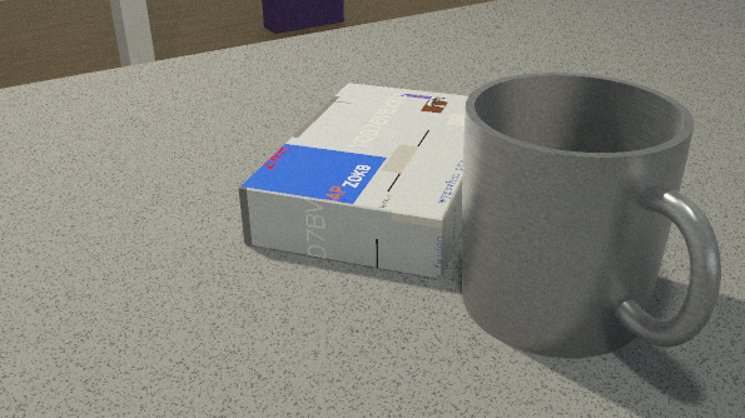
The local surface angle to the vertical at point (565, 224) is 1°.
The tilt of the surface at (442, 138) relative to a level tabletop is 0°.
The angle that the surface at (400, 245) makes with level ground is 90°.
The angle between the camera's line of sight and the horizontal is 30°.
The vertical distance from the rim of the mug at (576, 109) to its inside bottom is 9.1 centimetres.
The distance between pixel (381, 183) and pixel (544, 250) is 11.3 centimetres.
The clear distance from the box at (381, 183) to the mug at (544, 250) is 1.0 centimetres.
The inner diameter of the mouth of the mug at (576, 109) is 8.2 centimetres.
